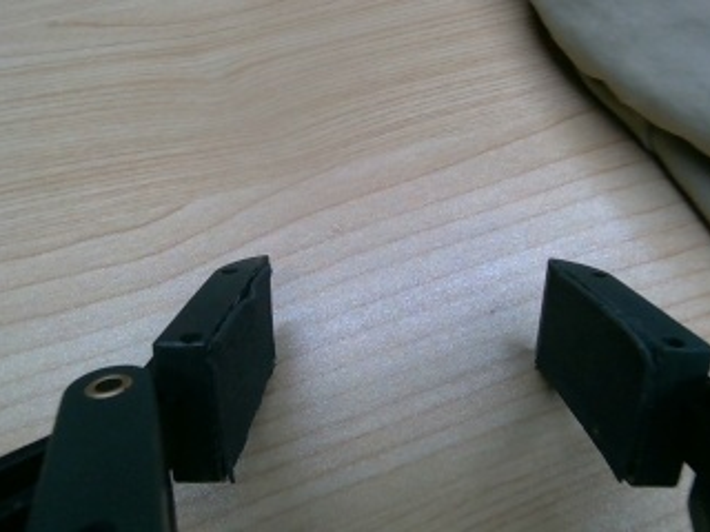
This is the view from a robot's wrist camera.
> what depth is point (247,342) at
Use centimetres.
Its depth is about 7.8 cm.
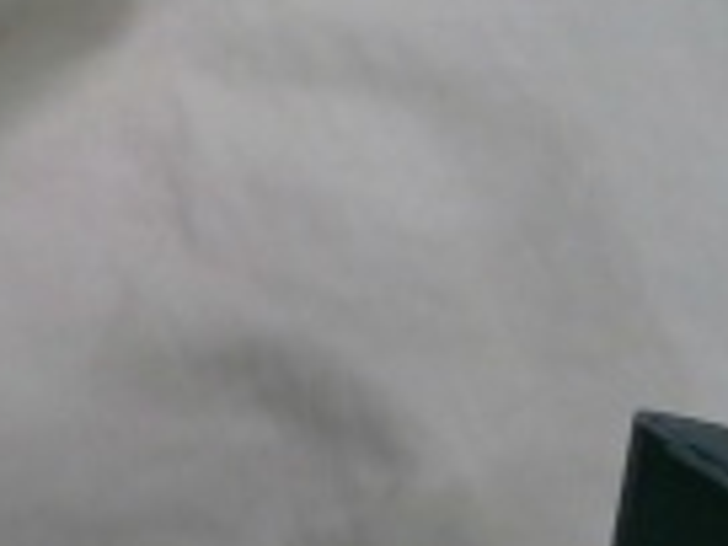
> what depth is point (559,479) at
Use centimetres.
Its depth is about 13.2 cm.
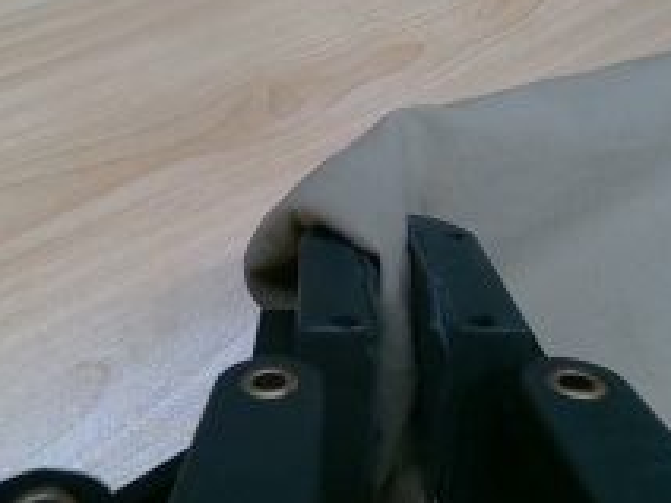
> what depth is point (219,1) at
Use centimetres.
Its depth is about 25.2 cm.
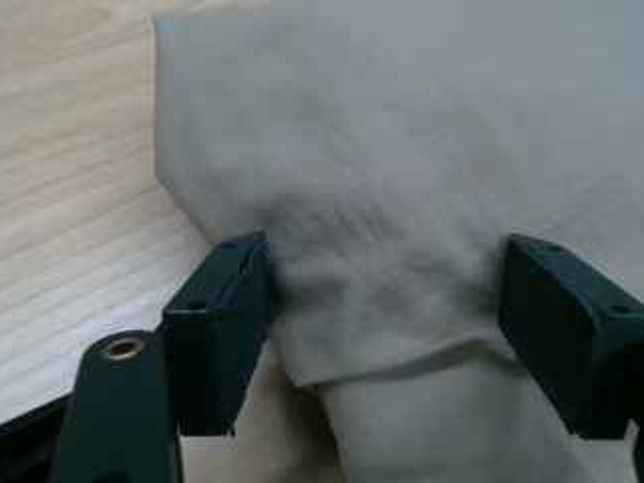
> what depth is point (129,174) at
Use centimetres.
Its depth is about 14.8 cm.
